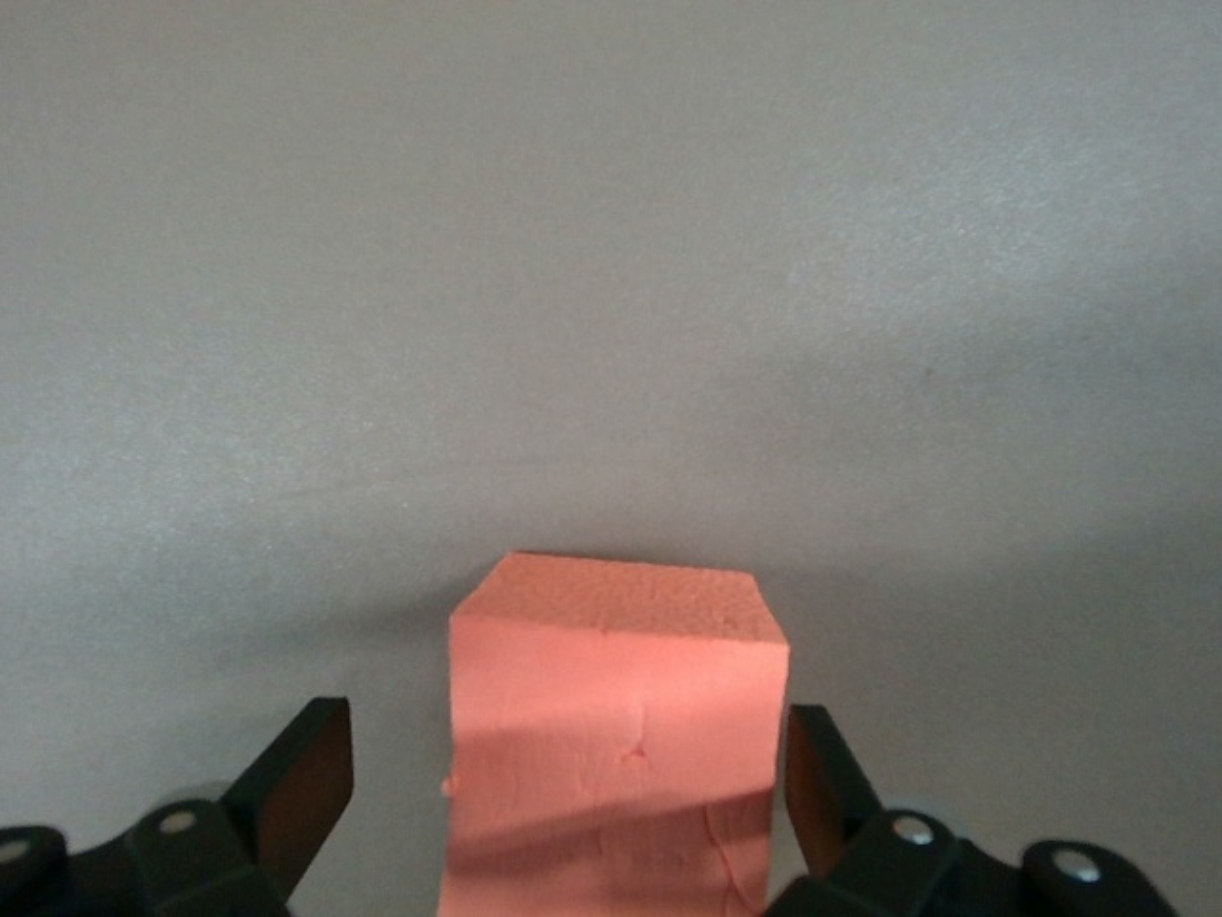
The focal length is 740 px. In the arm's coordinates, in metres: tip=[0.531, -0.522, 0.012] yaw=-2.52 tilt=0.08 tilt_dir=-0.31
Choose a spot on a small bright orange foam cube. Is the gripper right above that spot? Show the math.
Small bright orange foam cube: at (617, 736)
Spot straight below the gripper: (570, 746)
Gap right in the picture ~ 0.012 m
Gap up in the picture ~ 0.016 m
Picture right, in the arm's axes = (cos(yaw), sin(yaw)) = (cos(-2.52), sin(-2.52)) = (-0.813, -0.582)
Picture up, in the arm's axes = (-sin(yaw), cos(yaw)) = (0.582, -0.813)
Move = gap right * picture right + gap up * picture up = 0.012 * (-0.813, -0.582) + 0.016 * (0.582, -0.813) = (0.000, -0.020) m
New position = tip + move = (0.531, -0.522) + (0.000, -0.020) = (0.531, -0.542) m
Distance to move = sqrt(0.000**2 + (-0.020)**2) = 0.02000 m
Lined up (within 0.02 m)? 0.02000 >= 0.02, so no
